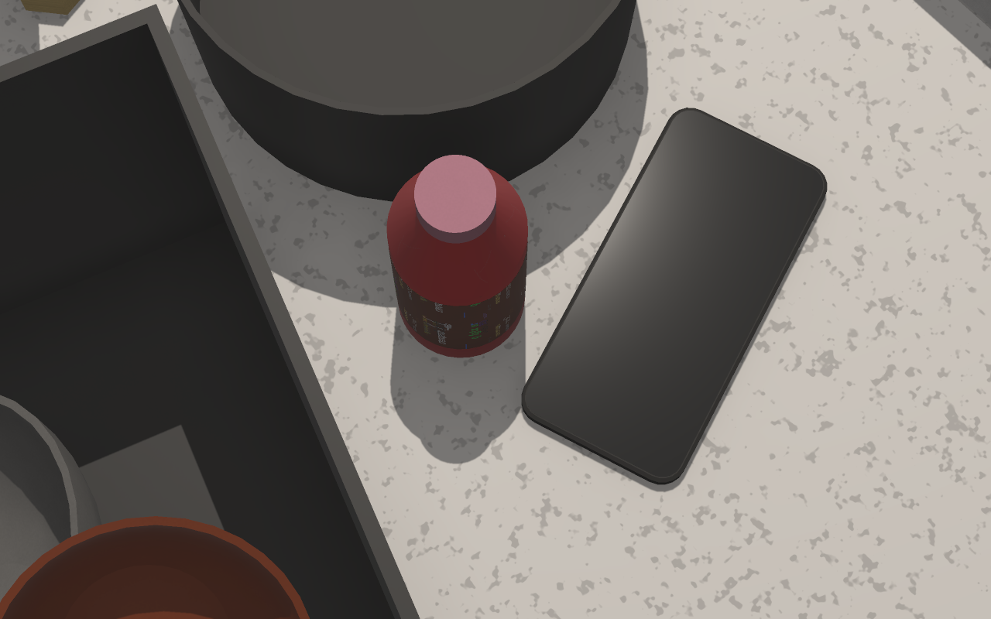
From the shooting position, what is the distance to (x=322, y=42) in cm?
95.6

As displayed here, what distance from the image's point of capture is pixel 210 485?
35.62 inches

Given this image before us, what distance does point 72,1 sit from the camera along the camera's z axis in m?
0.959

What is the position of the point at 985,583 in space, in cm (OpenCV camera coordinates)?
(20.1, 11.2, 89.7)

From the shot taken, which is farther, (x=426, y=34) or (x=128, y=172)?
(x=426, y=34)

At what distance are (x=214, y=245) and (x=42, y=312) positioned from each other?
0.253 ft

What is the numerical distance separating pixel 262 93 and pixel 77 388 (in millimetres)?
158

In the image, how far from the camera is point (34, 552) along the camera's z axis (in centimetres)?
84.6

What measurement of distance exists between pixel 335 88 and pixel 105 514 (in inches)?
8.19

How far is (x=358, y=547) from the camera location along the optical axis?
898 millimetres

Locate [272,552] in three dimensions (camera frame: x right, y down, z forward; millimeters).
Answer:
(-91, 100, 897)

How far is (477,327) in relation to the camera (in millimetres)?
878

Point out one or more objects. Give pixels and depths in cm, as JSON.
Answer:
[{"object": "phone", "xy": [673, 295], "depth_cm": 92.1}]

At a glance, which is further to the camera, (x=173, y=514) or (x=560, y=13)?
(x=560, y=13)

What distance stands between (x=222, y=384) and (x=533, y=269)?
140mm

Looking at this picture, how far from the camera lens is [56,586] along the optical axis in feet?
2.403

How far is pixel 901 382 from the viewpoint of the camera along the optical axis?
91.9 centimetres
